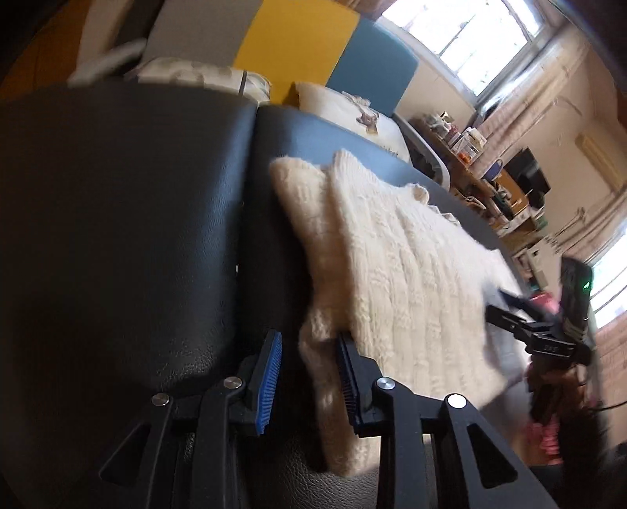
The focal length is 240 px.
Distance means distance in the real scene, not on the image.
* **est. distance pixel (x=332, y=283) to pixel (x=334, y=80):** 107.7 cm
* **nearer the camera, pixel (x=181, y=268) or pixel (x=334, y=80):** pixel (x=181, y=268)
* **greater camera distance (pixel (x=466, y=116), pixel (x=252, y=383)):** pixel (x=466, y=116)
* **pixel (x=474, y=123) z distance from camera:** 133.3 cm
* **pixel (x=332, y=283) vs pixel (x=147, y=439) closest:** pixel (x=147, y=439)
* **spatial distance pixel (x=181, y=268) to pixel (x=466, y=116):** 206.7 cm
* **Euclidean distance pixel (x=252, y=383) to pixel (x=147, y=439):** 4.6 cm
